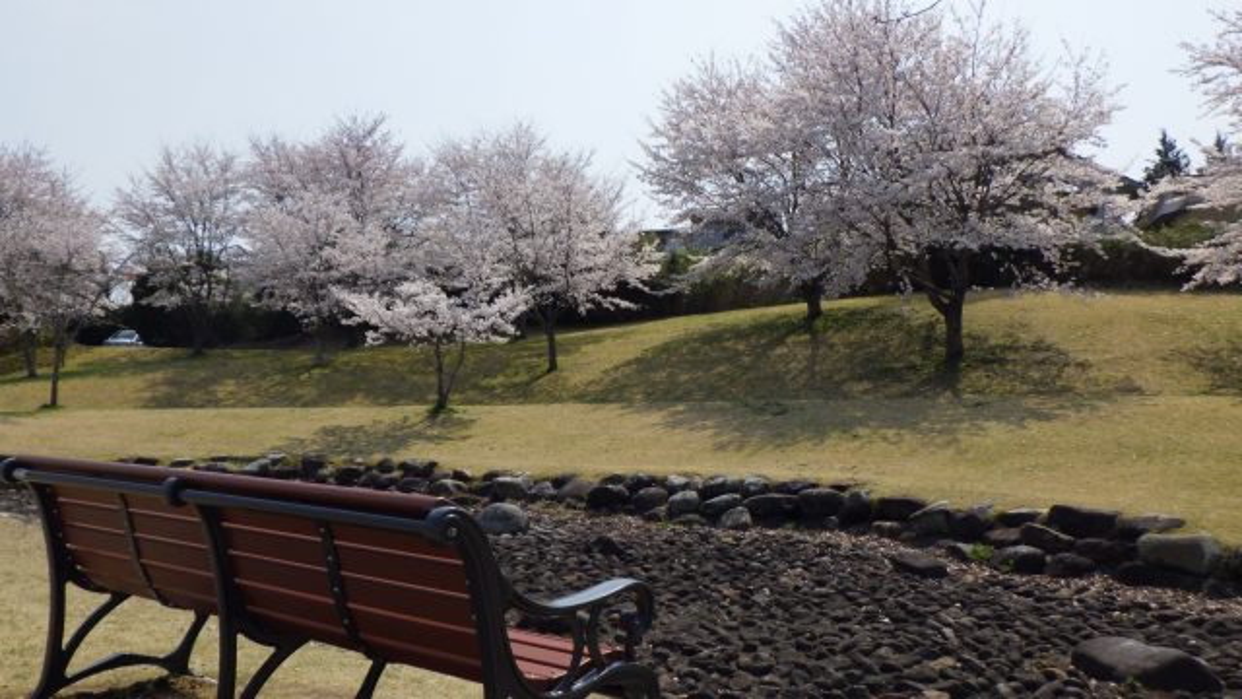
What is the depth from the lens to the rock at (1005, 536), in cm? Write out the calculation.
Opposite edges: (984, 536), (1021, 536)
True size across the view ≈ 33.9 cm
Size in pixels = 1021 − 984 = 37 px
Focal length ≈ 1070 px
Distance = focal length × true size / size in pixels = 1070 × 33.9 / 37 = 980.4 cm
